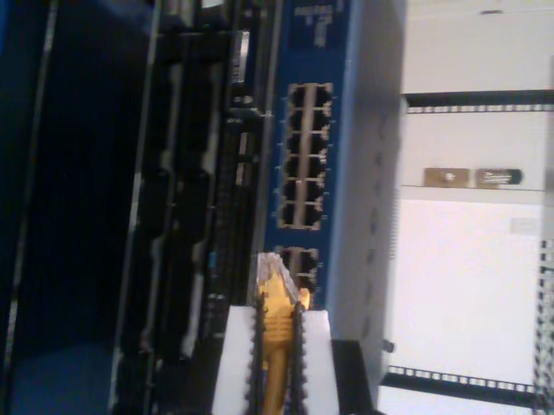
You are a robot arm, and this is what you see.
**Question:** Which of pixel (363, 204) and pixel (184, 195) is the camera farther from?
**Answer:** pixel (363, 204)

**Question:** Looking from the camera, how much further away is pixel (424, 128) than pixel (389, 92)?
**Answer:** approximately 196 cm

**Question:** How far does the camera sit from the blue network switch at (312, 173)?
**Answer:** approximately 31 cm

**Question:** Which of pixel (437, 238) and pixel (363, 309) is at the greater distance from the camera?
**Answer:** pixel (437, 238)

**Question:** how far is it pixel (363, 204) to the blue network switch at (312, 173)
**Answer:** approximately 8 cm

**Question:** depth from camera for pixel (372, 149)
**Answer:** approximately 40 cm

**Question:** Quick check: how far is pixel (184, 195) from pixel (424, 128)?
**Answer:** approximately 222 cm

